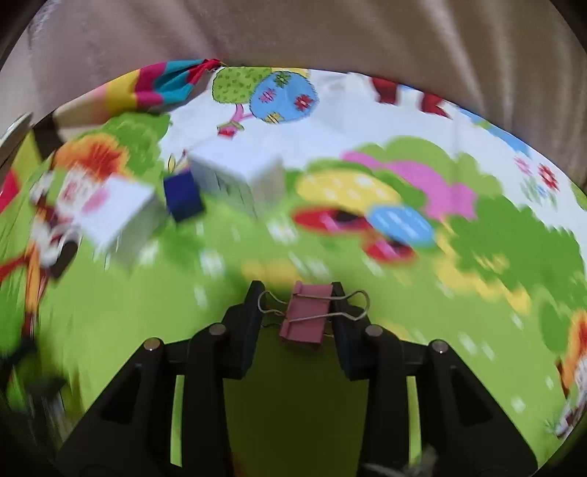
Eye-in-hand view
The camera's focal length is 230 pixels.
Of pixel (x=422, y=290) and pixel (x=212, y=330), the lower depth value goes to pixel (x=212, y=330).
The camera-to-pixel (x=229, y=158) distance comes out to 154 mm.
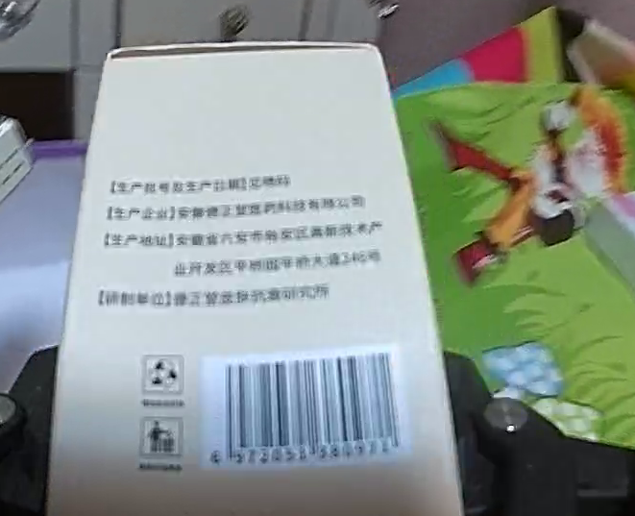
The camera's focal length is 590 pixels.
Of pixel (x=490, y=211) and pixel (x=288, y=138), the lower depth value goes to pixel (x=288, y=138).
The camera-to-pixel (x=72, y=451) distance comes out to 72 mm.
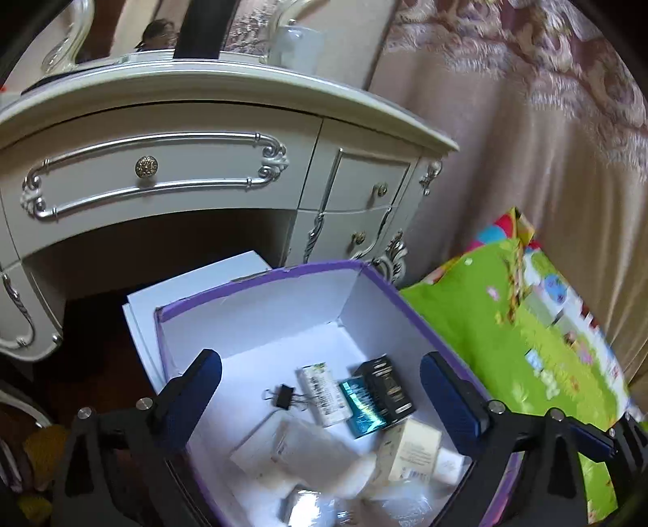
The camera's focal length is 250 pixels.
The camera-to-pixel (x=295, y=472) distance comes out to 196 mm.
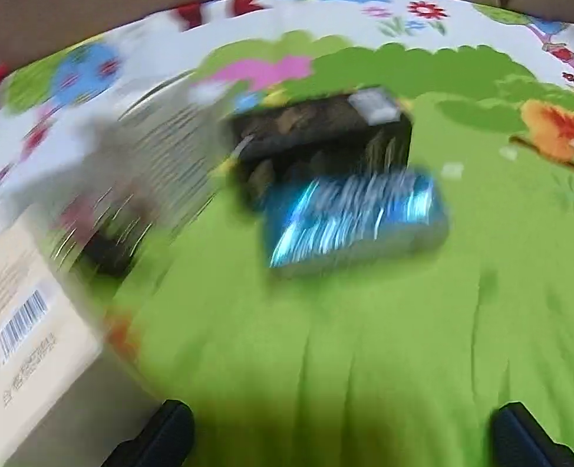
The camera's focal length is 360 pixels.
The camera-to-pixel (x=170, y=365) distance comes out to 131 mm.
